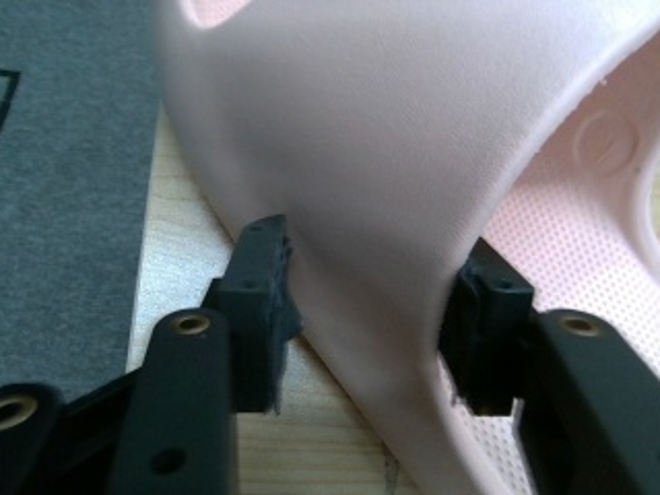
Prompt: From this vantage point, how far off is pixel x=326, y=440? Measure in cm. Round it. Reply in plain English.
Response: The camera is 12 centimeters from pixel x=326, y=440.

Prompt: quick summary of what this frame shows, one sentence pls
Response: A black two-jaw gripper has its jaws on either side of the edge of a pale pink, slipper-like item on a light wood-grain surface, with a dark grey surface on the left.

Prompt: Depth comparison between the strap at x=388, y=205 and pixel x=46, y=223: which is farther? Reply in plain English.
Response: It would be pixel x=46, y=223.

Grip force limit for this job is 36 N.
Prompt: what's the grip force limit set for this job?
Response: 36 N

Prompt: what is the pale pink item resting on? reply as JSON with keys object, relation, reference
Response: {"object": "pale pink item", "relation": "on", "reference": "light wood-grain surface"}

